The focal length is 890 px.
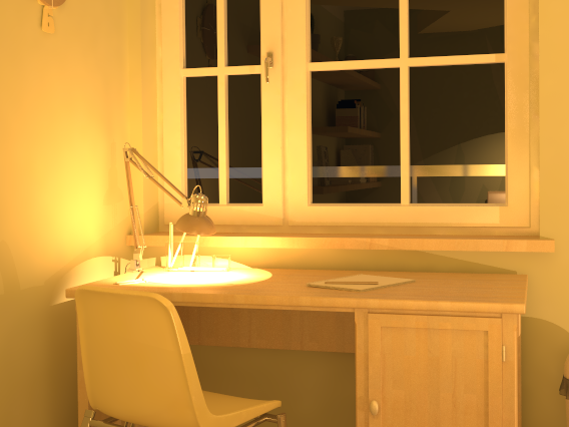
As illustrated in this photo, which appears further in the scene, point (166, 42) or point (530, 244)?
point (166, 42)

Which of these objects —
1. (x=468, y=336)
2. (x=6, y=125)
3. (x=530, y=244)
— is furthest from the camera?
(x=530, y=244)

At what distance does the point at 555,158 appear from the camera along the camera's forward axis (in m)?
3.05

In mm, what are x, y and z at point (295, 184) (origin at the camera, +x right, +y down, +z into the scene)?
(40, -111, 3437)

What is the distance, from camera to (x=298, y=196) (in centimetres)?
344

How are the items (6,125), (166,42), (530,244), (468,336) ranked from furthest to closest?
1. (166,42)
2. (530,244)
3. (6,125)
4. (468,336)

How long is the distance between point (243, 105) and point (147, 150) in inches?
16.6

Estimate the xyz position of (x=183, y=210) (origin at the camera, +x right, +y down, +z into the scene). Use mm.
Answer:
(-406, -10, 3567)

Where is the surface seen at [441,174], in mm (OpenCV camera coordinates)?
(582, -144, 3311)

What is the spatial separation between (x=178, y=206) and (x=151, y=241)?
218 millimetres

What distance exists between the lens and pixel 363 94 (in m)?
3.37

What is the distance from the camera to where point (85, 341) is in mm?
2446

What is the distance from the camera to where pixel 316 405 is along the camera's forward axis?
333 centimetres

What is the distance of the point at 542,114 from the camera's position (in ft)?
10.0

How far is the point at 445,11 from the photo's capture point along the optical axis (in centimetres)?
328

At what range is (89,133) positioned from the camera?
10.4 feet

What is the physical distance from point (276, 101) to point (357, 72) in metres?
0.33

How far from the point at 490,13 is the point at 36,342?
6.42 ft

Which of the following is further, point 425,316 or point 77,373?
point 77,373

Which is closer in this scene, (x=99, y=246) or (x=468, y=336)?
(x=468, y=336)

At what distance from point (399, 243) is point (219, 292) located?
775 mm

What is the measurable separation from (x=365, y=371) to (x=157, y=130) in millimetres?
1500

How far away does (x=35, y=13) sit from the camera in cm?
281
